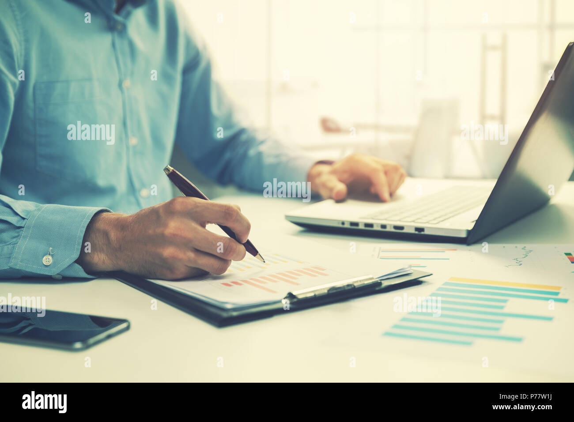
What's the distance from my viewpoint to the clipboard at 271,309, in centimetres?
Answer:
61.0 centimetres
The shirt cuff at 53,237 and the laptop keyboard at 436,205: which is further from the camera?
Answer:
the laptop keyboard
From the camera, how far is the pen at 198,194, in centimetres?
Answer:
70.6 centimetres
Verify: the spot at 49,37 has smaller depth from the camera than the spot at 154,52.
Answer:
yes
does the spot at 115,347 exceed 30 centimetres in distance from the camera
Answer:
yes
